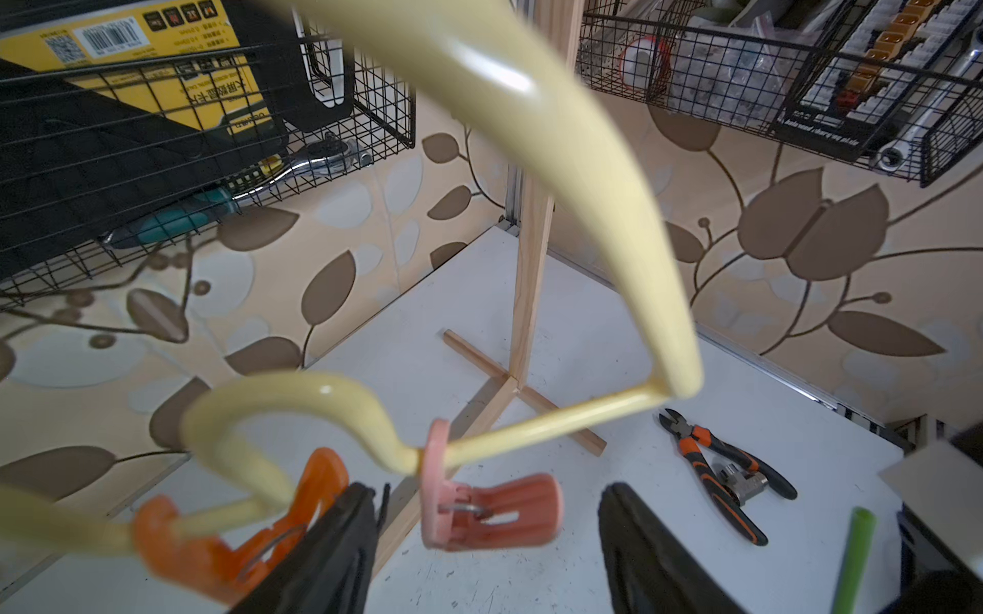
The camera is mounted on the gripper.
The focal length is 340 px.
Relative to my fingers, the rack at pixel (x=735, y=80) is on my right.
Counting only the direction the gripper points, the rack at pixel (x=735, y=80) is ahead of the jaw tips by 297 mm.
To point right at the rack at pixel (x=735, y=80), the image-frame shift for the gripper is up.
